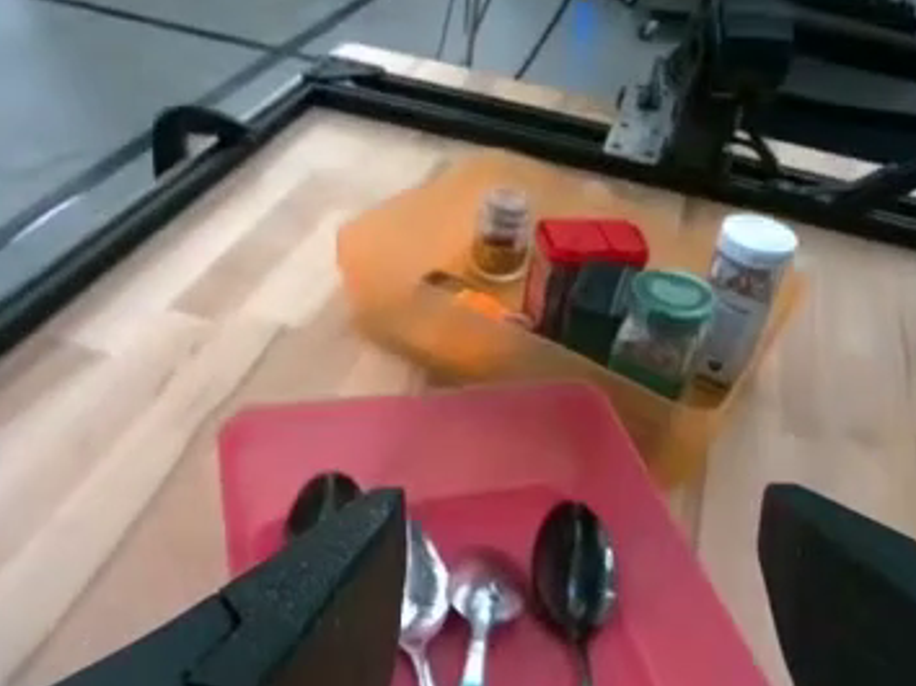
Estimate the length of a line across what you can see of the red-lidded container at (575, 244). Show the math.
True size: about 7.9 cm
Edges: (523, 301), (621, 221)
Apparent size = sqrt((621 - 523)^2 + (301 - 221)^2) = 127 px
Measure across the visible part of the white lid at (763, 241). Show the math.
True size: about 4.5 cm
Edges: (720, 231), (795, 250)
Apparent size = sqrt((795 - 720)^2 + (250 - 231)^2) = 77 px
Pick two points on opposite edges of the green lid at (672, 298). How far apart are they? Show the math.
True size: about 4.3 cm
Edges: (631, 294), (713, 302)
Apparent size = sqrt((713 - 631)^2 + (302 - 294)^2) = 82 px
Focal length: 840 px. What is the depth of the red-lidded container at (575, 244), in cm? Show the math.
Distance from the camera = focal length * true size / apparent size = 840 * 7.9 / 127 = 52.3 cm
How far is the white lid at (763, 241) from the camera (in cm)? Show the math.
Distance from the camera = focal length * true size / apparent size = 840 * 4.5 / 77 = 49.1 cm
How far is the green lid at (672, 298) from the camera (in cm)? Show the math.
Distance from the camera = focal length * true size / apparent size = 840 * 4.3 / 82 = 44.0 cm
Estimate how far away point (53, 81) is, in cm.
285.4
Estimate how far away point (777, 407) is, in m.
0.546
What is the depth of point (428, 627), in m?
0.369
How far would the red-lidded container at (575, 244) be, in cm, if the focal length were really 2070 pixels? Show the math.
Distance from the camera = focal length * true size / apparent size = 2070 * 7.9 / 127 = 128.8 cm
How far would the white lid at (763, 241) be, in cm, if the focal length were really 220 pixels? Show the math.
Distance from the camera = focal length * true size / apparent size = 220 * 4.5 / 77 = 12.9 cm
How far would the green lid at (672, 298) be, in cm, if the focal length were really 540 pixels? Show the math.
Distance from the camera = focal length * true size / apparent size = 540 * 4.3 / 82 = 28.3 cm
